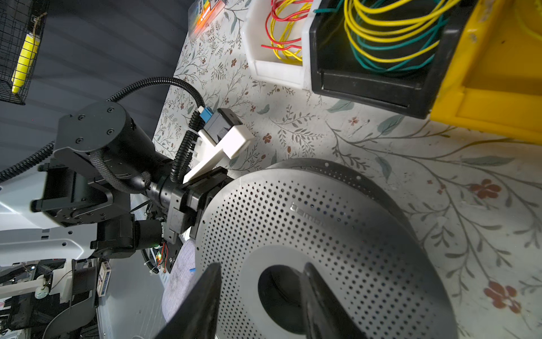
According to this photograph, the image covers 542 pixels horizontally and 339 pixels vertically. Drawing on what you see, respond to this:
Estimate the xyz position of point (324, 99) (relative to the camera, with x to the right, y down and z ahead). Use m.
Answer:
(0.087, -0.085, 0.260)

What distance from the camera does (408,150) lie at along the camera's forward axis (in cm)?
19.4

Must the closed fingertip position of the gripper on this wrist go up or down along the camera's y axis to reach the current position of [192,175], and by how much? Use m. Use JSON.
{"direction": "up", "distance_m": 0.040}

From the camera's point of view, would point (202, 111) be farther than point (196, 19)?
No

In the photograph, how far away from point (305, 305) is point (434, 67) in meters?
0.18

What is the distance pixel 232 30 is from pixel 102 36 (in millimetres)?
356

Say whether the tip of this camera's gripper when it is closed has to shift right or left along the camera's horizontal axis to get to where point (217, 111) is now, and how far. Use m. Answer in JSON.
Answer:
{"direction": "left", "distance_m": 0.046}

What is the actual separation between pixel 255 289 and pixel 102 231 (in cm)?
37.2

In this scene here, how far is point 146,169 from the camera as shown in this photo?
232 mm

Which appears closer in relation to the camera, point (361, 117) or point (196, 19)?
point (361, 117)

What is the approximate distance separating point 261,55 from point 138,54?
466 mm

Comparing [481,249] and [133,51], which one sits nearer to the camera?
[481,249]

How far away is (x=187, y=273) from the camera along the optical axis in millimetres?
346

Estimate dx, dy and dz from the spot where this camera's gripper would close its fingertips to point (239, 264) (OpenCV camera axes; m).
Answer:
(-0.017, 0.026, 0.063)

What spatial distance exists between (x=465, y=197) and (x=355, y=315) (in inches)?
5.51

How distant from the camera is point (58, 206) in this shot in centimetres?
21.4

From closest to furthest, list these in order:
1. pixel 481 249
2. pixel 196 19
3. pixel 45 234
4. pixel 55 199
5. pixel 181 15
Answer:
pixel 481 249 → pixel 55 199 → pixel 45 234 → pixel 196 19 → pixel 181 15

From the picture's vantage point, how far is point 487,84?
16.3 cm

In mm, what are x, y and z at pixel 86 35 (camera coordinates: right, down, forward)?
(-437, -305, 474)

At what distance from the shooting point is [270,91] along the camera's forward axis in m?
0.33

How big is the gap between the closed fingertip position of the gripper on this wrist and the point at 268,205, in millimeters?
52

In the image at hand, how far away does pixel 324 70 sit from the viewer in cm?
21.6

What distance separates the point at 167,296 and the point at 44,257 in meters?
0.21

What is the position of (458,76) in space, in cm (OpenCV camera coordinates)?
(14.0, -5.9, 13.4)

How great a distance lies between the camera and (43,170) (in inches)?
8.85

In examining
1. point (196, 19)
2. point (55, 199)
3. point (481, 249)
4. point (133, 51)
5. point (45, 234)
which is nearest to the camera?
point (481, 249)

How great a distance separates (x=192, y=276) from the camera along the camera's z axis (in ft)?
1.13
